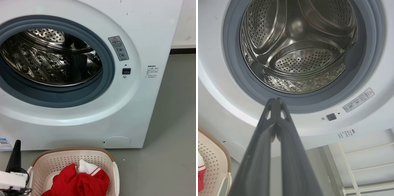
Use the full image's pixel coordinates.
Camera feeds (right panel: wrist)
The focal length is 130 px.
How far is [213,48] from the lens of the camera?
0.293m

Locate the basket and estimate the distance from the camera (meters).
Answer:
[213,152], 0.404 meters

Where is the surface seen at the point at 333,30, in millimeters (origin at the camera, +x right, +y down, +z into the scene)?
(165, -299, 604)

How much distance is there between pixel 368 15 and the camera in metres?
0.254

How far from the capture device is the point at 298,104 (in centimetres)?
39.7

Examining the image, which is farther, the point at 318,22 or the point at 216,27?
the point at 318,22

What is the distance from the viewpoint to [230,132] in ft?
1.453

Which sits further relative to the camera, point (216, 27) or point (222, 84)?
point (222, 84)

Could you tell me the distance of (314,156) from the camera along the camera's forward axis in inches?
56.42

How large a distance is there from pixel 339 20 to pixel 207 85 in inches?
22.12

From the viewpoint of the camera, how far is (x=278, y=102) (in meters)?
0.097

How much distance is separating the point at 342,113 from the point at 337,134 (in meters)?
0.068

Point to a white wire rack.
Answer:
(390, 163)

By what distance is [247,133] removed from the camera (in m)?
0.438

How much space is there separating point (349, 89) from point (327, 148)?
5.694 feet

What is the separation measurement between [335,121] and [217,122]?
0.374 m

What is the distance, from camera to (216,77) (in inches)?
13.32

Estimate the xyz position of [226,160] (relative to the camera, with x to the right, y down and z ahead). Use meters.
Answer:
(-0.222, 0.202, 0.409)

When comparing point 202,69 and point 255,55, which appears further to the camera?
point 255,55
